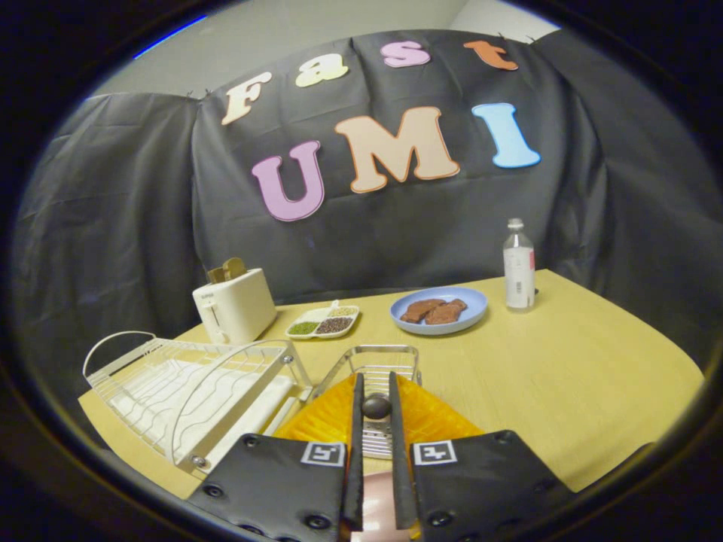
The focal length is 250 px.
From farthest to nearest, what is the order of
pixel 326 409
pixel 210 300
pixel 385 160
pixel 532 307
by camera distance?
pixel 385 160
pixel 210 300
pixel 532 307
pixel 326 409

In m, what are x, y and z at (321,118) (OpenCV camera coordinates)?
(-0.166, -0.673, 0.766)

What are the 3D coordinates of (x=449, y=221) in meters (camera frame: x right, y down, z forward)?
(0.282, -0.186, 0.751)

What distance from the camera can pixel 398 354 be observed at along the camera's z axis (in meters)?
0.381

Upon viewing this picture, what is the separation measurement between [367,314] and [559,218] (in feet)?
2.403

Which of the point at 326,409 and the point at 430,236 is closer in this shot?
the point at 326,409

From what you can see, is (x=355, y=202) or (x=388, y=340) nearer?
(x=388, y=340)

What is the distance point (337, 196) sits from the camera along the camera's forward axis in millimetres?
824

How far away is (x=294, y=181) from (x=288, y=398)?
32.36 inches

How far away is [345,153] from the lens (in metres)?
0.781

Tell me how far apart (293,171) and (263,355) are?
77.8 cm

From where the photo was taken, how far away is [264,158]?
85.1cm

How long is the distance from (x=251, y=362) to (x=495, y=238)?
2.573 ft

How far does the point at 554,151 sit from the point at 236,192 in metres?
1.249

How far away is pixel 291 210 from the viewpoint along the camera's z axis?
875mm

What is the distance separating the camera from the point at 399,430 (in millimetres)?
77

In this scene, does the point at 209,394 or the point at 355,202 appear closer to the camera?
the point at 209,394

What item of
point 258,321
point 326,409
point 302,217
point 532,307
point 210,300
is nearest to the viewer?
point 326,409

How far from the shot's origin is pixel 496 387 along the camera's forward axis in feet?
0.792

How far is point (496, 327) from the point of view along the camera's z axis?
388 mm

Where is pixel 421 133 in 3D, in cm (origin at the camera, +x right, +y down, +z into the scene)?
(19.4, -54.3, 70.3)

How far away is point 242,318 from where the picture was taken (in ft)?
1.716

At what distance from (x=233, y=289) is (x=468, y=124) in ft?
3.018
